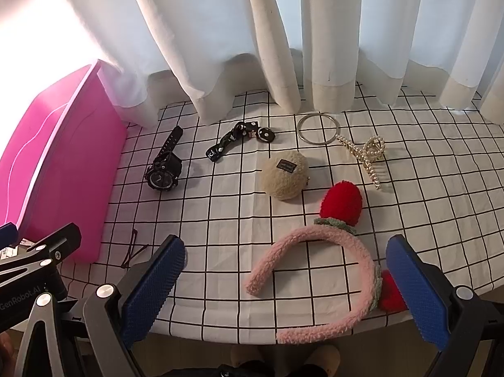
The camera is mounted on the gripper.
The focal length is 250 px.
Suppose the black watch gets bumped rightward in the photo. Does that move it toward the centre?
yes
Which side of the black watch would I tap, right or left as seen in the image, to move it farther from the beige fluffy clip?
right
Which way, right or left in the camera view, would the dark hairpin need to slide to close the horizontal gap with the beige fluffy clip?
right
